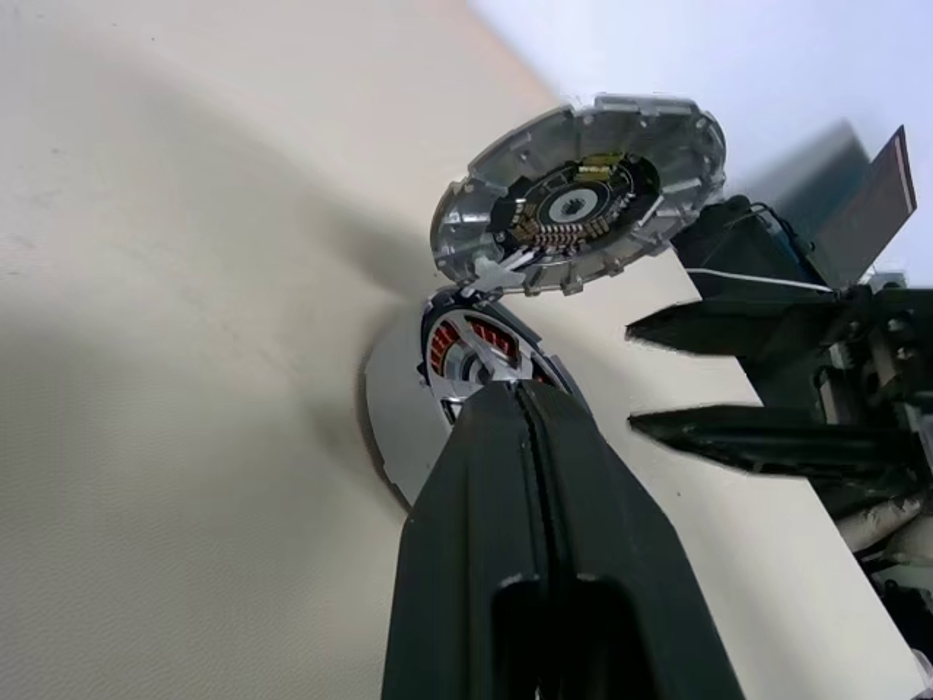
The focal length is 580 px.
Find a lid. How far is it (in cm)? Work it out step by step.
Position in the image: (580, 193)
Edges: (438, 265), (717, 125)
Size in the image = sqrt((717 - 438)**2 + (265 - 125)**2) = 312 px
Physical size ~ 8.7 cm
Depth = focal length * physical size / size in the image = 580 * 8.7 / 312 = 16.2 cm
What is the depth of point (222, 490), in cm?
12.4
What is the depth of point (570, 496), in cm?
6.6
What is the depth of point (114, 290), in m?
0.133
